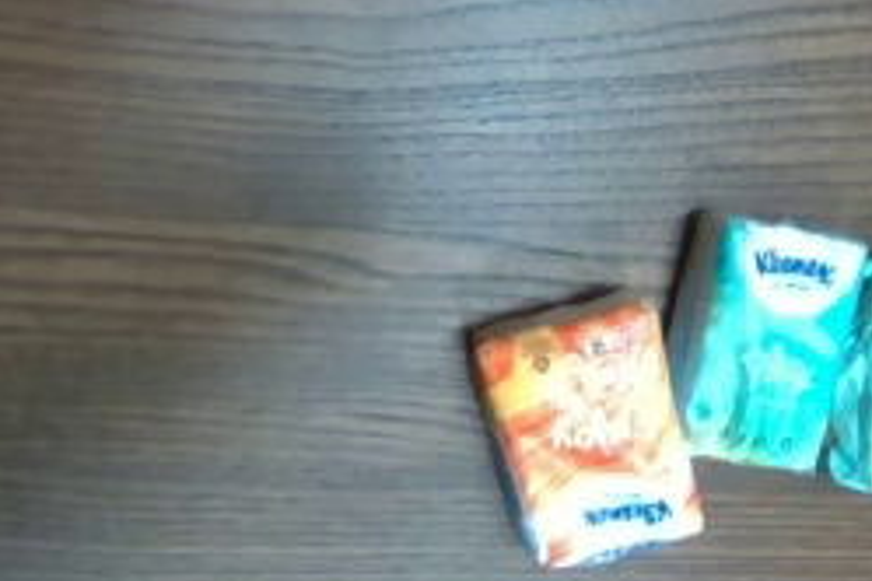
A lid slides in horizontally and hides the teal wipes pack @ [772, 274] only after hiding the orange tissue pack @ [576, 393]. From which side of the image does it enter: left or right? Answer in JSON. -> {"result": "left"}
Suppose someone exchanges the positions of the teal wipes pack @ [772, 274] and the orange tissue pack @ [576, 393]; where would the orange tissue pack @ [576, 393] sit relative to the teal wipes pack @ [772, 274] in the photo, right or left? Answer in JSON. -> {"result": "right"}
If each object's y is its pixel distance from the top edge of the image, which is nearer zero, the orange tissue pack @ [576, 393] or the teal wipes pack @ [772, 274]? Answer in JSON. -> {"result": "the teal wipes pack"}
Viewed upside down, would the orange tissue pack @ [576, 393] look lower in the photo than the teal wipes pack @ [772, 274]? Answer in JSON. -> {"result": "no"}
